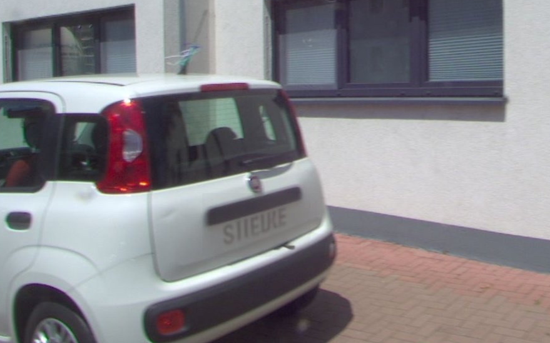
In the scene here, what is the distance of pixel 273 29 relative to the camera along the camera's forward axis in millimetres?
6743

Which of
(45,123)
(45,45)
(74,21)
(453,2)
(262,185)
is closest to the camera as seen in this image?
(262,185)

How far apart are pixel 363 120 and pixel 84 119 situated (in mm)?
3175

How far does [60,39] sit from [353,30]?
4460mm

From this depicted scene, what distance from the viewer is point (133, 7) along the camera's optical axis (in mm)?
7479

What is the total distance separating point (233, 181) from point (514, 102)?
2.52m

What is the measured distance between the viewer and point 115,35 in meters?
7.91

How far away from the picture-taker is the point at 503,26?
15.5ft

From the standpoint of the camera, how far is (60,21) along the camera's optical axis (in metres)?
8.65

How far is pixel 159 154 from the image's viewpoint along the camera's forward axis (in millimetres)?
2908

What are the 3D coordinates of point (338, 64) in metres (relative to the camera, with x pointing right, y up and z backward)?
(0.63, 1.03, -6.12)

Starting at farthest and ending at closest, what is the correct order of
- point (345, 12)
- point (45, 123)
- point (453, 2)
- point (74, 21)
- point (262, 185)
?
point (74, 21)
point (345, 12)
point (453, 2)
point (45, 123)
point (262, 185)

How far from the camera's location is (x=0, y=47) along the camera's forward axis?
939 centimetres

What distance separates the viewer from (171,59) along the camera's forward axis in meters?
7.07

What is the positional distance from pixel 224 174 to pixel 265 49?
3968mm

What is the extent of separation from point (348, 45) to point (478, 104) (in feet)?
5.80

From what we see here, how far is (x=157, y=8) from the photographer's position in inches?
276

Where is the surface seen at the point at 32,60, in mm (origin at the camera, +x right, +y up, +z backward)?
(-3347, 1537, -9356)

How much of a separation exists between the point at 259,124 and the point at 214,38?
12.1 ft

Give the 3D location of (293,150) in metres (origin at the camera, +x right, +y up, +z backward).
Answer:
(0.11, 0.12, -3.55)

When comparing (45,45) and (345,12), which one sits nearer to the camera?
(345,12)

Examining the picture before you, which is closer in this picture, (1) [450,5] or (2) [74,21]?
(1) [450,5]
